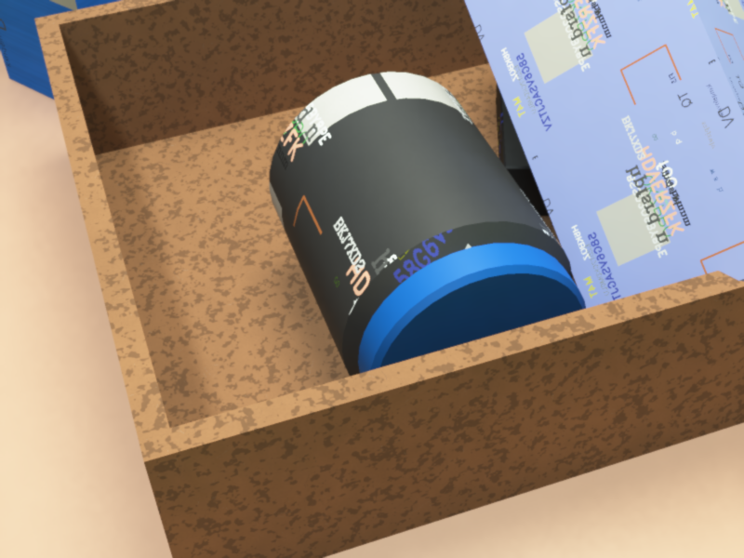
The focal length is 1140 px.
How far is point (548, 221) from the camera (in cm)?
49.7
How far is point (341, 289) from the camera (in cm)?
38.2
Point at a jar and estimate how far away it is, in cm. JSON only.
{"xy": [411, 224], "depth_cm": 37.1}
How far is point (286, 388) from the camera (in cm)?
43.4
